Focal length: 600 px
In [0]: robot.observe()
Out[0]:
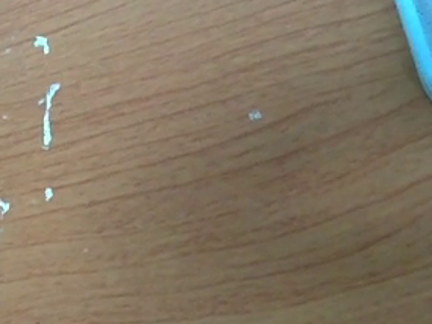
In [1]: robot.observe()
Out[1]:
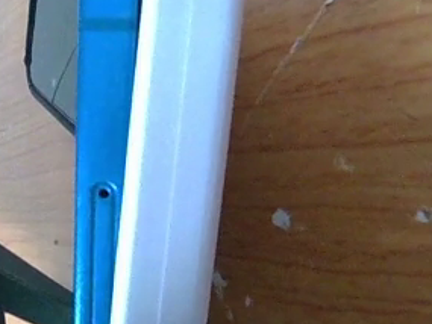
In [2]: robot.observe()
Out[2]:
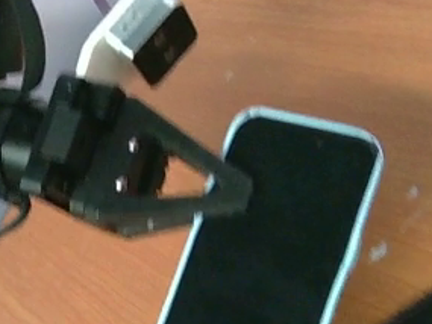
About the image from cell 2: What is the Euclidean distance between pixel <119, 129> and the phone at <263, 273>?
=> 10.1 centimetres
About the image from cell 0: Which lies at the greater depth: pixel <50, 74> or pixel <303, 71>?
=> Pixel <50, 74>
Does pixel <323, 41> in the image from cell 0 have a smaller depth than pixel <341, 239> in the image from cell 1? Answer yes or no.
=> No
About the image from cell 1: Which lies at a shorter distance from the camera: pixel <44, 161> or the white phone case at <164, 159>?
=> The white phone case at <164, 159>
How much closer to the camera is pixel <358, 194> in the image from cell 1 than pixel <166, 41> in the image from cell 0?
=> 6.7 centimetres
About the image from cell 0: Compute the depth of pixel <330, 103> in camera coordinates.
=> 15.0 centimetres
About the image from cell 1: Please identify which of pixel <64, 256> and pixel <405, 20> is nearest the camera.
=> Pixel <405, 20>
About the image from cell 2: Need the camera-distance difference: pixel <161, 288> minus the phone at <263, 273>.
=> 14.4 centimetres
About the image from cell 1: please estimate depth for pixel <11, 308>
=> 15.5 centimetres
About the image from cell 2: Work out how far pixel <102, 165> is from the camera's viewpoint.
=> 29.7 centimetres
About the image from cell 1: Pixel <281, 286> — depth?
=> 11.7 centimetres
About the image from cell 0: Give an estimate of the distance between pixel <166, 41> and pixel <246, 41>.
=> 2.3 centimetres
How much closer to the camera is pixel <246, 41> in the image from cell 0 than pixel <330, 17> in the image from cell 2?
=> 30.1 centimetres
